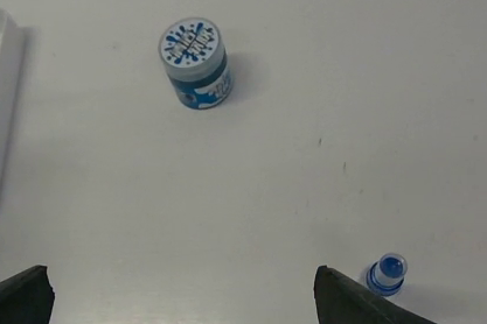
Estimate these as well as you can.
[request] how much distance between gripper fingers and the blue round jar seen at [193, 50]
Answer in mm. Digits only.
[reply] 345
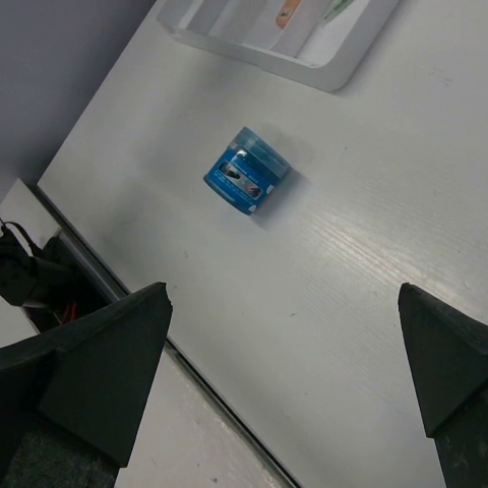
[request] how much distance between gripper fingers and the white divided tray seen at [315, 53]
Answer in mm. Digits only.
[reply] 401
